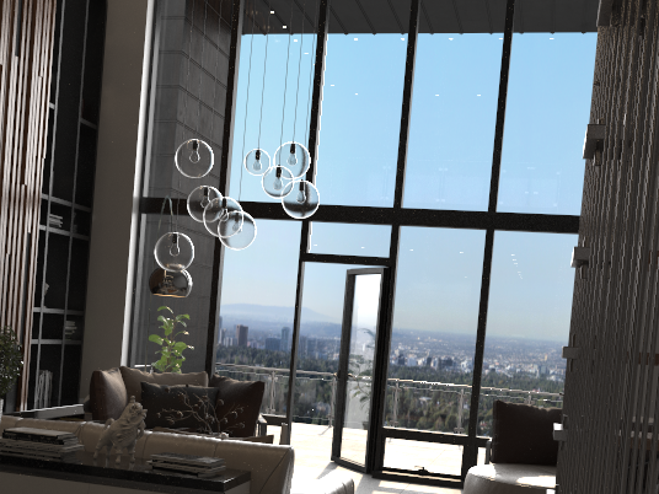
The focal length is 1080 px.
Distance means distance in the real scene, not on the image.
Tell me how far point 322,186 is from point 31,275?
2.98 meters

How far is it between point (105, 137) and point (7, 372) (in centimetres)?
642

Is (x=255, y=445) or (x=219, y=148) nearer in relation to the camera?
(x=255, y=445)

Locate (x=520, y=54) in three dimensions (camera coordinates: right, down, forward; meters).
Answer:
(1.70, -1.71, 10.26)

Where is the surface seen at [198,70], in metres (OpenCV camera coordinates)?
(-1.31, -1.73, 10.85)

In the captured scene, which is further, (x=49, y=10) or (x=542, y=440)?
(x=49, y=10)

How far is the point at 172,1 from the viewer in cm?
1098

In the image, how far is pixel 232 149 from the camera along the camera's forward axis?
10.7m

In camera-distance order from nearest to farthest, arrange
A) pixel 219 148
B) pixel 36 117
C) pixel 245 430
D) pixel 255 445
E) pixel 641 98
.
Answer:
1. pixel 641 98
2. pixel 255 445
3. pixel 245 430
4. pixel 36 117
5. pixel 219 148

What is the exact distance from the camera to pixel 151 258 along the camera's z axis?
1077 centimetres

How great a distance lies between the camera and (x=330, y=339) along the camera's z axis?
2815cm

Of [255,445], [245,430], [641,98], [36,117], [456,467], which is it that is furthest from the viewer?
[456,467]

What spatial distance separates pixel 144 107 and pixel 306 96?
63.6 inches

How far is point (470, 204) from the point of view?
10.2 meters

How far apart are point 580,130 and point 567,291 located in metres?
1.44

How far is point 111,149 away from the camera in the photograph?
10.7 m

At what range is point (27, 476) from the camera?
4.29 meters

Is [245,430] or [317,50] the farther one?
[317,50]

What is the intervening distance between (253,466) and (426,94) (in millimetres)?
6426

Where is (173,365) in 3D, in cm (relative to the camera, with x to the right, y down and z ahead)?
(-155, 118, 1063)

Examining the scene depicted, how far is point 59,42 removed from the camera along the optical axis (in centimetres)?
980

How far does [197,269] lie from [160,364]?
1022 mm

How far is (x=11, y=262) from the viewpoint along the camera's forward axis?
8.70 meters
